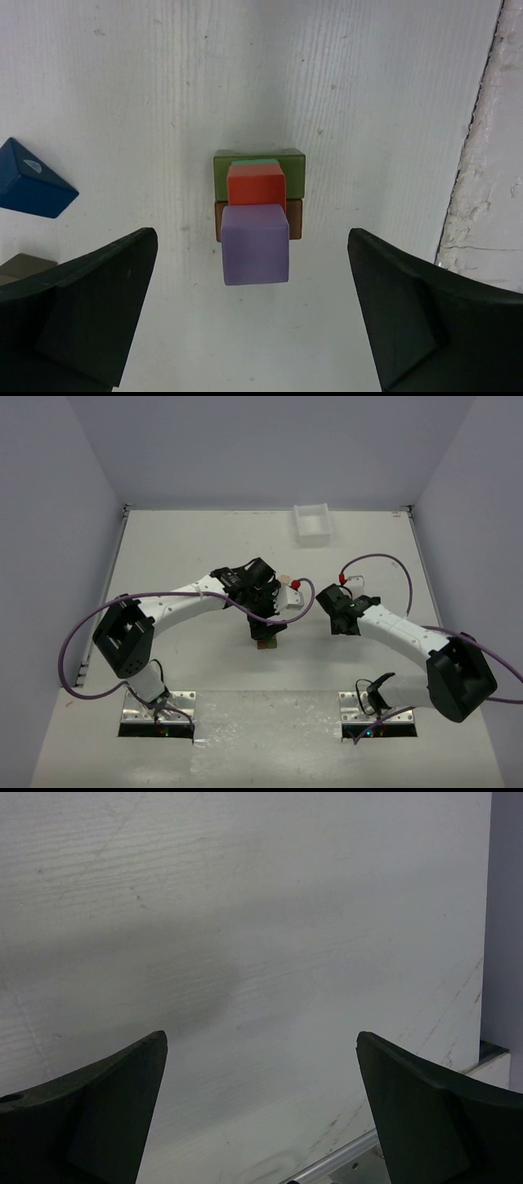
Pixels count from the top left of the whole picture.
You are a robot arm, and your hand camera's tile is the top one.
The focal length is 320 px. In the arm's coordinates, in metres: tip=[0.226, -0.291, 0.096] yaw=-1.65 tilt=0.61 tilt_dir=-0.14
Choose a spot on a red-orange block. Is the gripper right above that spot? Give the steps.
Red-orange block: at (256, 186)
Going straight down, the gripper lands at: (248, 251)
Gap right in the image ≈ 0.004 m
Gap up in the image ≈ 0.026 m
Image right, in the arm's axes = (cos(yaw), sin(yaw)) = (cos(-1.65), sin(-1.65)) = (-0.079, -0.997)
Image up, in the arm's axes = (-sin(yaw), cos(yaw)) = (0.997, -0.079)
Move = gap right × image right + gap up × image up = 0.004 × (-0.079, -0.997) + 0.026 × (0.997, -0.079) = (0.026, -0.006) m
New position = tip + move = (0.226, -0.291) + (0.026, -0.006) = (0.252, -0.297) m
Length of the move = √(0.026² + (-0.006)²) = 0.027 m
Lined up (within 0.02 m)? 0.027 ≥ 0.02, so no
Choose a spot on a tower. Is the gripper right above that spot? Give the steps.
Tower: at (255, 243)
Going straight down, the gripper lands at: (248, 251)
Gap right in the image ≈ 0.003 m
Gap up in the image ≈ 0.004 m
Image right, in the arm's axes = (cos(yaw), sin(yaw)) = (cos(-1.65), sin(-1.65)) = (-0.079, -0.997)
Image up, in the arm's axes = (-sin(yaw), cos(yaw)) = (0.997, -0.079)
Move = gap right × image right + gap up × image up = 0.003 × (-0.079, -0.997) + 0.004 × (0.997, -0.079) = (0.004, -0.003) m
New position = tip + move = (0.226, -0.291) + (0.004, -0.003) = (0.230, -0.294) m
Length of the move = √(0.004² + (-0.003)²) = 0.005 m
Lined up (within 0.02 m)? 0.005 < 0.02, so yes
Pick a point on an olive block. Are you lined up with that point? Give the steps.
Olive block: at (23, 264)
Going straight down, the gripper lands at: (248, 251)
Gap right in the image ≈ -0.165 m
Gap up in the image ≈ -0.044 m
Image right, in the arm's axes = (cos(yaw), sin(yaw)) = (cos(-1.65), sin(-1.65)) = (-0.079, -0.997)
Image up, in the arm's axes = (-sin(yaw), cos(yaw)) = (0.997, -0.079)
Move = gap right × image right + gap up × image up = -0.165 × (-0.079, -0.997) + (-0.044) × (0.997, -0.079) = (-0.031, 0.168) m
New position = tip + move = (0.226, -0.291) + (-0.031, 0.168) = (0.195, -0.123) m
Length of the move = √((-0.031)² + 0.168²) = 0.171 m
Lined up (within 0.02 m)? 0.171 ≥ 0.02, so no
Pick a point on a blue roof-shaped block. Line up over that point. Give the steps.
Blue roof-shaped block: at (33, 190)
Going straight down, the gripper lands at: (248, 251)
Gap right in the image ≈ -0.143 m
Gap up in the image ≈ 0.015 m
Image right, in the arm's axes = (cos(yaw), sin(yaw)) = (cos(-1.65), sin(-1.65)) = (-0.079, -0.997)
Image up, in the arm's axes = (-sin(yaw), cos(yaw)) = (0.997, -0.079)
Move = gap right × image right + gap up × image up = -0.143 × (-0.079, -0.997) + 0.015 × (0.997, -0.079) = (0.026, 0.141) m
New position = tip + move = (0.226, -0.291) + (0.026, 0.141) = (0.252, -0.150) m
Length of the move = √(0.026² + 0.141²) = 0.143 m
Lined up to begin with (within 0.02 m)? 0.143 ≥ 0.02, so no
